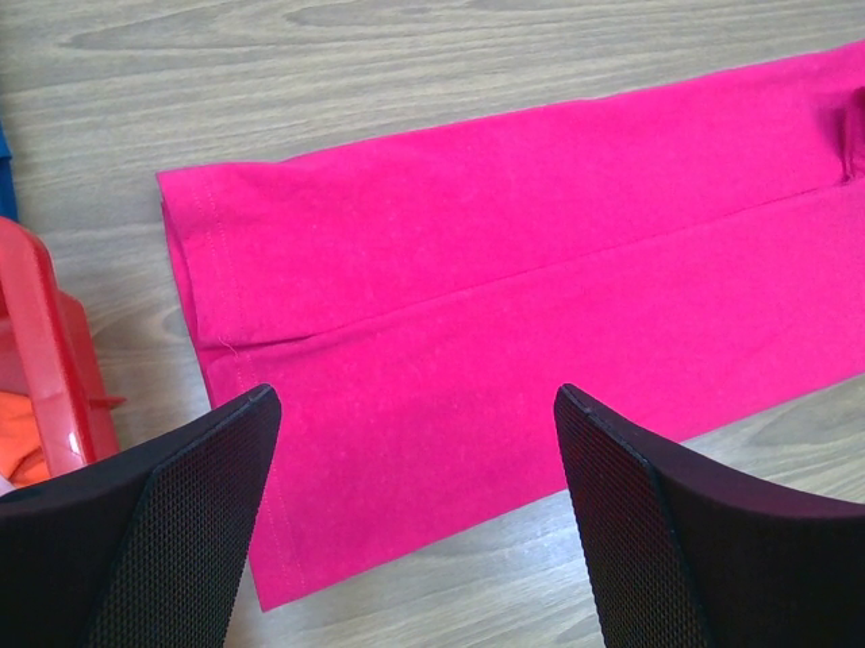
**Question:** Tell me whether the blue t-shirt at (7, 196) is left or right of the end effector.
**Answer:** Should be left.

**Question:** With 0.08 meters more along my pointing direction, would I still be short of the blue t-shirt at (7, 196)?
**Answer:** yes

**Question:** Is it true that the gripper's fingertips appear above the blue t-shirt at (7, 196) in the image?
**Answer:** No.

